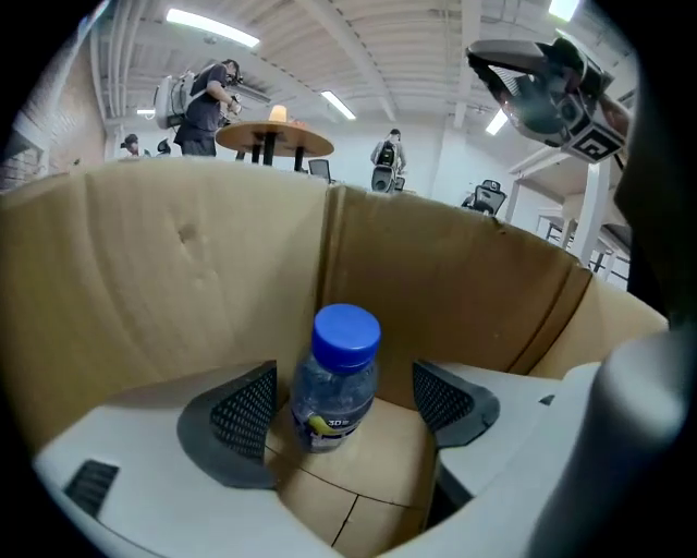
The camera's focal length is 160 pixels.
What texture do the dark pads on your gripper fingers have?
a fine mesh-like grid
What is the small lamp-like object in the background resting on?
the round wooden table
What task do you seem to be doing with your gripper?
You seem to be picking up or placing a blue-capped bottle in a cardboard box.
Which has the larger depth value, the spot at column 301, row 153 or the round table at column 274, row 138?
The spot at column 301, row 153.
Depth to the spot at column 356, row 162, please.
~3.85 meters.
